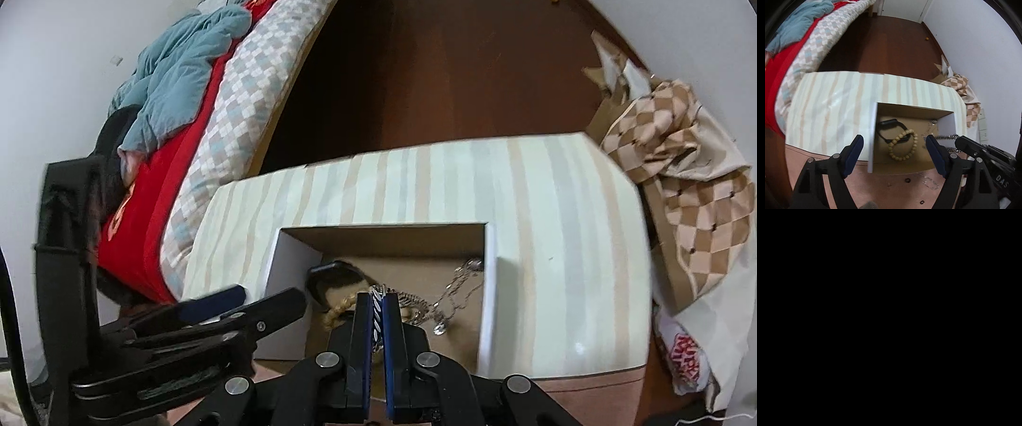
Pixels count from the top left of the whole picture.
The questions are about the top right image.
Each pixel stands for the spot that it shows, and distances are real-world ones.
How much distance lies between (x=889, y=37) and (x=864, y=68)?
63.4 centimetres

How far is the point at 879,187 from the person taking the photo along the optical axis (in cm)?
17.4

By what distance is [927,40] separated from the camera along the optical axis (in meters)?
1.194

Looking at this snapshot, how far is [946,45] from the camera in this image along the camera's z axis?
3.122 ft

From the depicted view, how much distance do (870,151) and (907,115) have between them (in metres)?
0.120

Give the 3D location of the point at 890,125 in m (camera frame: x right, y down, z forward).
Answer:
(-0.009, 0.039, 0.226)

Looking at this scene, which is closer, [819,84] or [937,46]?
[819,84]

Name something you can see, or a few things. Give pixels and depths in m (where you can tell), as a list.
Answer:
- wooden bead bracelet (903, 144)
- black watch (890, 127)
- silver chain bracelet (946, 137)
- pink tabletop (813, 154)
- thin silver necklace (930, 129)
- striped white box (832, 103): 0.211 m

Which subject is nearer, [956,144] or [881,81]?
[956,144]

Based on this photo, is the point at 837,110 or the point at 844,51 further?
the point at 844,51

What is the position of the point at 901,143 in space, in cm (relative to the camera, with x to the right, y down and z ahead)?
(1.6, 8.0, 21.8)

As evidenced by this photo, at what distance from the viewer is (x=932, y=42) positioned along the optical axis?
1.219 m

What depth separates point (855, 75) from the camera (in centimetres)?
24.8

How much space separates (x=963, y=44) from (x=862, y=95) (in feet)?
3.700

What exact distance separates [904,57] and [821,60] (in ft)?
2.707

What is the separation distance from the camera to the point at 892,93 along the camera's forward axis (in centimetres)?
25.6

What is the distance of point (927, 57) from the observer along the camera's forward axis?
1.027 metres

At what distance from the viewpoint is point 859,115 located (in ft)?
0.717
